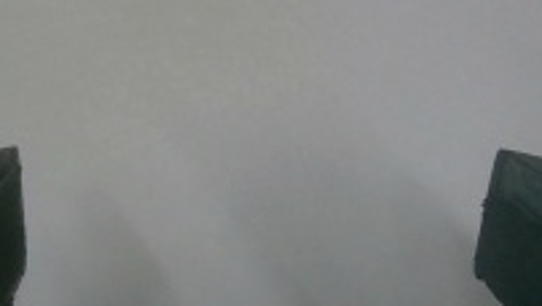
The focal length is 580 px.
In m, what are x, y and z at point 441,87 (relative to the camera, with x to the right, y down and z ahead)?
(0.050, -0.020, 0.182)

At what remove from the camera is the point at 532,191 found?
89 millimetres

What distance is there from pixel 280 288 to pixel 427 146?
0.196ft

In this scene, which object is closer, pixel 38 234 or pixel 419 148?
pixel 38 234

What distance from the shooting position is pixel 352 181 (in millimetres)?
160

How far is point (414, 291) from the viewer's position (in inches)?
5.60

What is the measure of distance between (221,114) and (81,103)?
1.72 inches

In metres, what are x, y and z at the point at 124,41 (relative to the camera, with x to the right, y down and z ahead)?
(-0.049, -0.038, 0.191)

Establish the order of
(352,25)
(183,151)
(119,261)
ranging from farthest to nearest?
(352,25)
(183,151)
(119,261)

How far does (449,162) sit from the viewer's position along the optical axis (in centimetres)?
16.5

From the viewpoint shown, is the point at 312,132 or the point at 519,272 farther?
the point at 312,132

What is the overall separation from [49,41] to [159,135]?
2.31 inches

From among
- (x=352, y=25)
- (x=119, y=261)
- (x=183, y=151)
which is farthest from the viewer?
(x=352, y=25)

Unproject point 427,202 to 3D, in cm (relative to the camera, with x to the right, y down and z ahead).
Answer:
(4.0, 1.3, 15.7)

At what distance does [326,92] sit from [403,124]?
0.02 m

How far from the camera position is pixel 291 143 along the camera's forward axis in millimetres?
168

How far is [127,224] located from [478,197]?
91 mm

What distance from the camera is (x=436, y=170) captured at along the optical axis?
0.16 m

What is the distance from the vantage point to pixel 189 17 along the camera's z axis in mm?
199

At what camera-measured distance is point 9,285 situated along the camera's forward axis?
82 millimetres

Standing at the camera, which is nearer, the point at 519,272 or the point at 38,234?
the point at 519,272

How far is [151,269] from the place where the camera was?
0.467 ft

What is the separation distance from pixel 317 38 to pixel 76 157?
0.09 m
